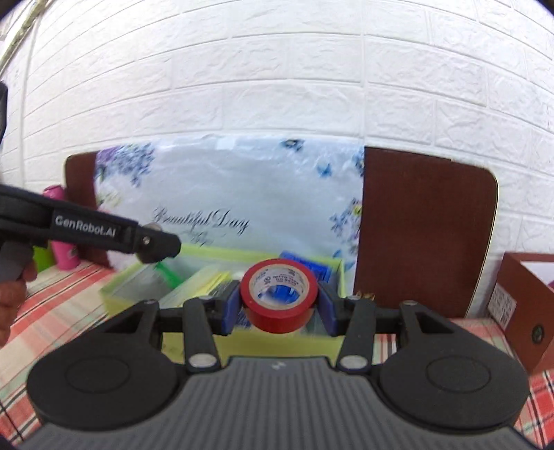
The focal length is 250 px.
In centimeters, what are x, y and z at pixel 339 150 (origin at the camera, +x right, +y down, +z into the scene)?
(7.9, -9.2, 31.1)

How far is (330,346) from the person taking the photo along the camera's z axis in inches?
7.81

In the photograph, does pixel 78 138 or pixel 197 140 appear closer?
pixel 197 140

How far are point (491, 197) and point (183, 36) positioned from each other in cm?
54.3

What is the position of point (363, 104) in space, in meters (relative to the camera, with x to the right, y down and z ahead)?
(0.115, -0.161, 0.306)

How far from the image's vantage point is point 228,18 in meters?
0.305

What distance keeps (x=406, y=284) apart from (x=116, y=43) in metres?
0.694

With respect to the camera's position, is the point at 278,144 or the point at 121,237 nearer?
the point at 121,237

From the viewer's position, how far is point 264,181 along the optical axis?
34.3 cm

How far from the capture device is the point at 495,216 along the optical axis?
0.293m

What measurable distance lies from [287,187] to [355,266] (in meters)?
0.144

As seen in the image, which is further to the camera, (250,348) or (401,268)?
(401,268)

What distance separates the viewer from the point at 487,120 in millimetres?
260

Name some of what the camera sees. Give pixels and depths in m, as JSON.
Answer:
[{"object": "bottle", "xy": [64, 256], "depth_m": 0.444}]

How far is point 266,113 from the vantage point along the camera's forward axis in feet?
1.116

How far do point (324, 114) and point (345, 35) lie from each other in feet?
0.416

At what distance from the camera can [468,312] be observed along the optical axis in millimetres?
322

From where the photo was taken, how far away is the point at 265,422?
0.123 feet
